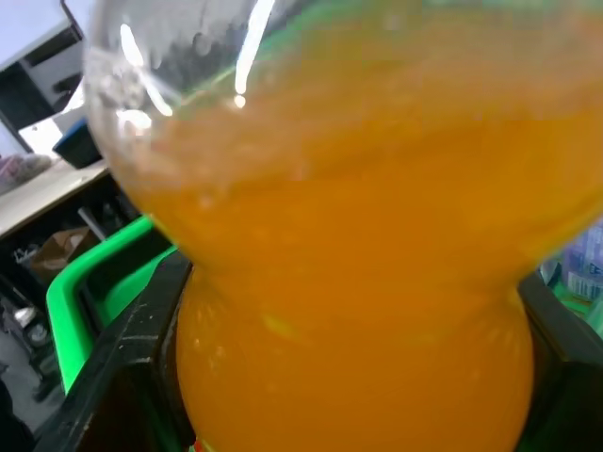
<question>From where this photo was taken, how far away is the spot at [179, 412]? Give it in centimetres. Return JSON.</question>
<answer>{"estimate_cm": 6.1}</answer>
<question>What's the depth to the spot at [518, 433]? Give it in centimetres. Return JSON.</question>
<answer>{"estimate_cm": 6.2}</answer>
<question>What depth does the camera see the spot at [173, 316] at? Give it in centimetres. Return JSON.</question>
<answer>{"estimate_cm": 6.4}</answer>
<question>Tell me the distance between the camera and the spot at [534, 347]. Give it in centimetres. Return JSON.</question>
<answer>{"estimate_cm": 6.3}</answer>
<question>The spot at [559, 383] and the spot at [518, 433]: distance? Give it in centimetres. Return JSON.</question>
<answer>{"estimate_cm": 1.1}</answer>
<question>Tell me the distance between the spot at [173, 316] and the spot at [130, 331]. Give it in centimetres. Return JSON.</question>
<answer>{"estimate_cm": 0.7}</answer>
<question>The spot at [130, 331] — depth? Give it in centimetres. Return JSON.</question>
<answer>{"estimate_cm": 6.2}</answer>
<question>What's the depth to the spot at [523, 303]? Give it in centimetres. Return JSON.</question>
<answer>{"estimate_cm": 6.8}</answer>
